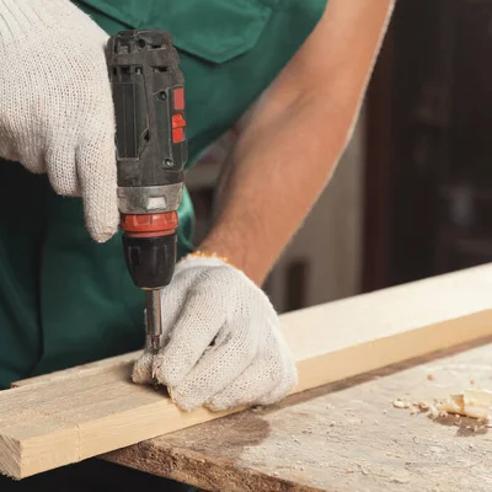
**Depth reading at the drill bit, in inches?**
The distance between the lens and the drill bit is 42.8in.

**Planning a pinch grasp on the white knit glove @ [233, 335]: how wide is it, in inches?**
From the image, the width of the white knit glove @ [233, 335] is estimated at 4.1in.

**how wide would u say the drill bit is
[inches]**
The drill bit is roughly 0.4in across.

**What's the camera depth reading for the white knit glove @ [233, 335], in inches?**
The estimated depth of the white knit glove @ [233, 335] from the camera is 42.5in.

